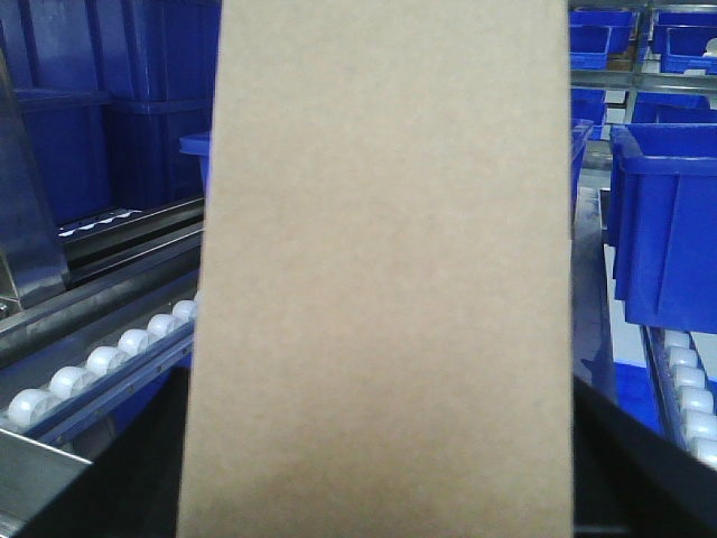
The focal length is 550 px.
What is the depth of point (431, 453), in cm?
7.9
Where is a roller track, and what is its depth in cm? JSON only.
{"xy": [102, 376], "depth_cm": 46.4}
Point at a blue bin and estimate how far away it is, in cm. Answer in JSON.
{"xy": [667, 224], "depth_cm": 49.3}
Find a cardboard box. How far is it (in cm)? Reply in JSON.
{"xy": [387, 270], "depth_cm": 8.2}
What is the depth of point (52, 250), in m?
0.521
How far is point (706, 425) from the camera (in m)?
0.425
